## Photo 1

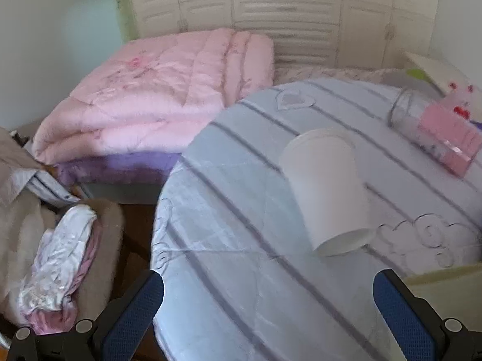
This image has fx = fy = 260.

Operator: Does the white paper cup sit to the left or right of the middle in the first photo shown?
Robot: right
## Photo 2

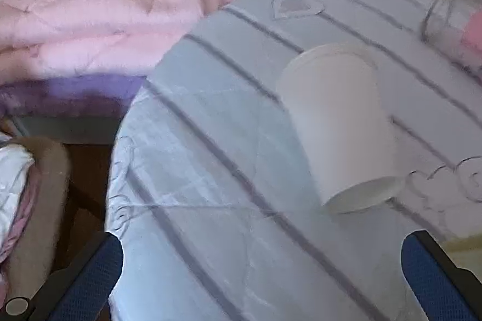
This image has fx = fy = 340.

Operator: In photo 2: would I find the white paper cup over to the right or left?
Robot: right
